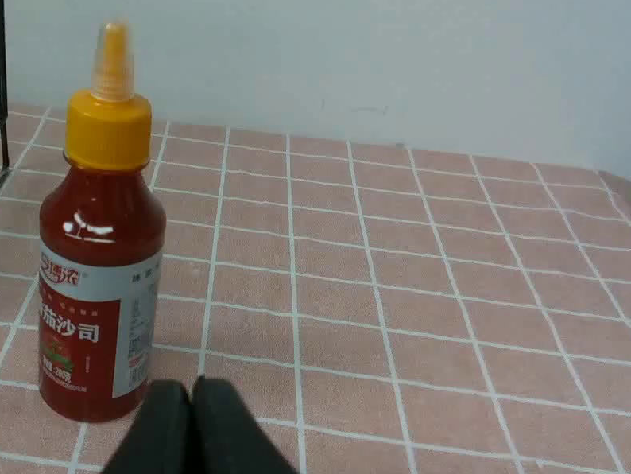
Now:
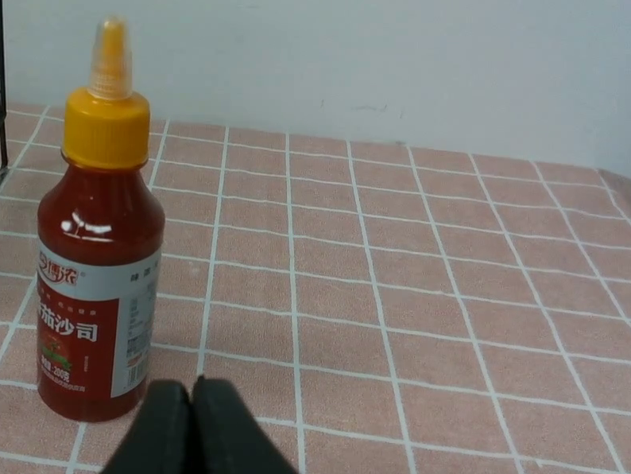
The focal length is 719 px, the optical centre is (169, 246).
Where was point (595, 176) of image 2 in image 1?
[595, 177]
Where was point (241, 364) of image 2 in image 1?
[242, 365]
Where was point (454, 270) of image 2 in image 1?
[454, 271]
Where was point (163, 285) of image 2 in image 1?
[164, 286]
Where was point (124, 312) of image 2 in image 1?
[125, 313]
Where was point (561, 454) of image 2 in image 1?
[561, 455]
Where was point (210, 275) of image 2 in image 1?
[211, 276]
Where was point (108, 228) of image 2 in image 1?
[110, 229]
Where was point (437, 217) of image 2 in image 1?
[437, 218]
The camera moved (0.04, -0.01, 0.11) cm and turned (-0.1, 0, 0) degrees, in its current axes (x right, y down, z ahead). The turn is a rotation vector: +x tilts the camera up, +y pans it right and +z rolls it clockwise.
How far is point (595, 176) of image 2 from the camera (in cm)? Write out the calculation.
In image 1: (595, 177)
Lens distortion: small
Corrected for the turn = (595, 177) rotated by (0.1, 0, 0) degrees = (595, 176)
Disparity in x = 595 − 595 = 0 px, too small to triangulate
Estimated depth ≈ 58.7 cm
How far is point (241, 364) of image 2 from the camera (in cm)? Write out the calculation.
In image 1: (242, 365)
Lens distortion: small
Corrected for the turn = (242, 365) rotated by (0.1, 0, 0) degrees = (242, 364)
Disparity in x = 242 − 241 = 1 px, too small to triangulate
Estimated depth ≈ 36.8 cm
